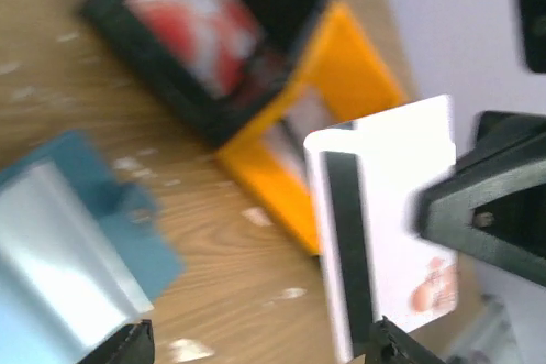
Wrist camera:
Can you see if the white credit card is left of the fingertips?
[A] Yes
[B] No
[B] No
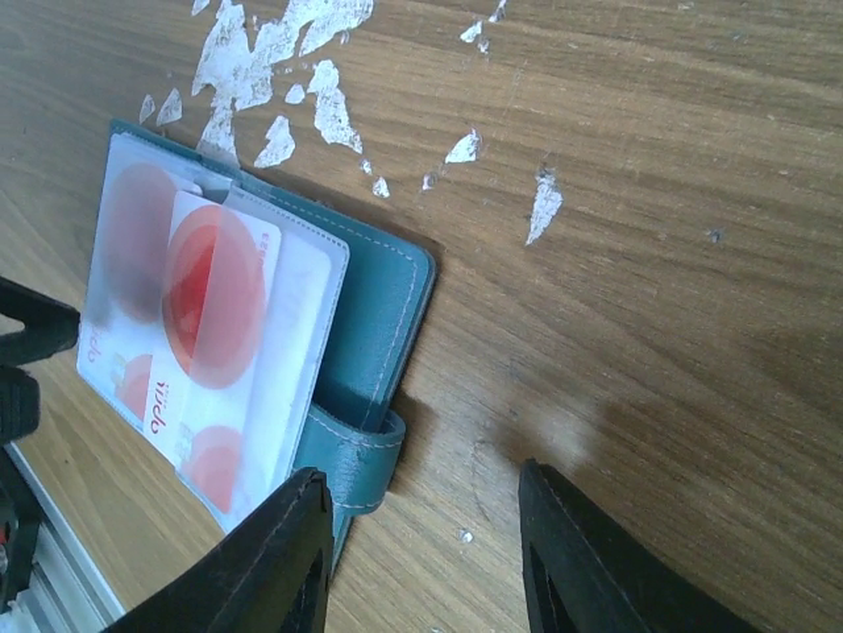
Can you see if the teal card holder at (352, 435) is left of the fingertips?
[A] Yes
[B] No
[A] Yes
